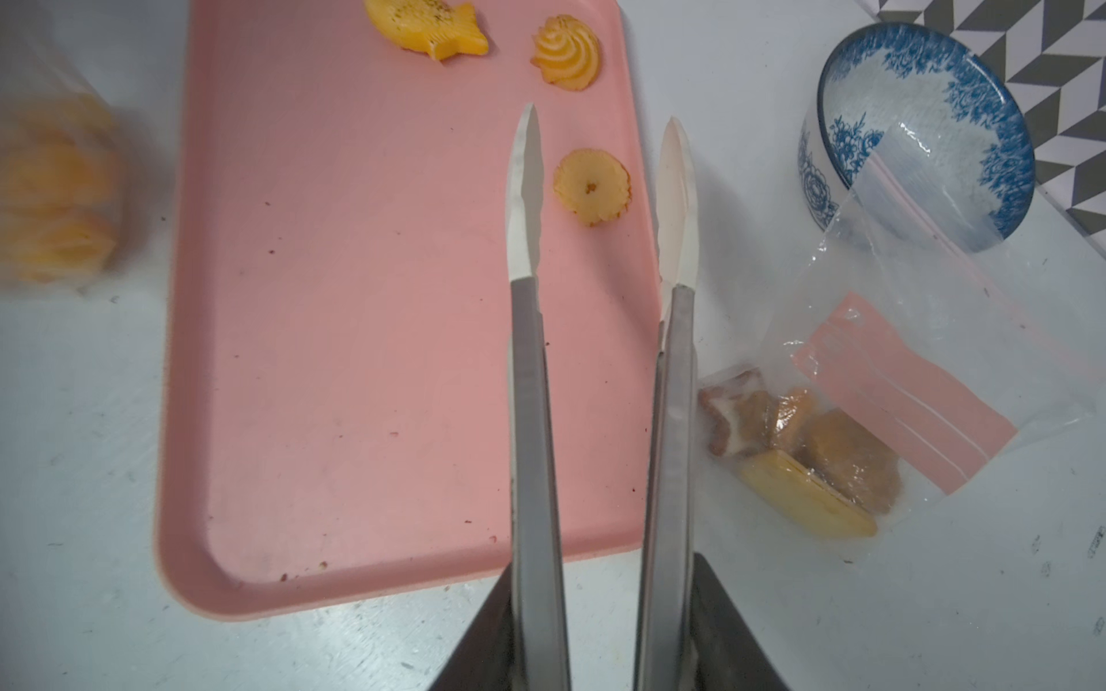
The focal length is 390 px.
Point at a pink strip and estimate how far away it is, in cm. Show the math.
Location: (896, 405)
Opposite edges: (872, 432), (932, 362)
Span in pixels = sqrt((932 - 872)^2 + (432 - 362)^2) = 92 px
True span: about 3.7 cm
Depth = focal length * true span / span in pixels = 390 * 3.7 / 92 = 15.7 cm
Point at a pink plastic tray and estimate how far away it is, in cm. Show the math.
Location: (360, 372)
Opposite edges: (408, 52), (408, 589)
Span in pixels = 589 - 52 = 537 px
True span: about 26.2 cm
Depth = focal length * true span / span in pixels = 390 * 26.2 / 537 = 19.0 cm
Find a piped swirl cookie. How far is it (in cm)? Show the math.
Location: (565, 52)
Opposite edges: (534, 35), (600, 71)
Span in pixels = sqrt((600 - 534)^2 + (71 - 35)^2) = 75 px
True span: about 4.2 cm
Depth = focal length * true span / span in pixels = 390 * 4.2 / 75 = 21.8 cm
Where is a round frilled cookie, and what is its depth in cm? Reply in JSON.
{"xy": [590, 186], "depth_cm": 21.6}
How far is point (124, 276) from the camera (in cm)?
17.8
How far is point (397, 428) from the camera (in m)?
0.178
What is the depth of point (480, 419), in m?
0.184
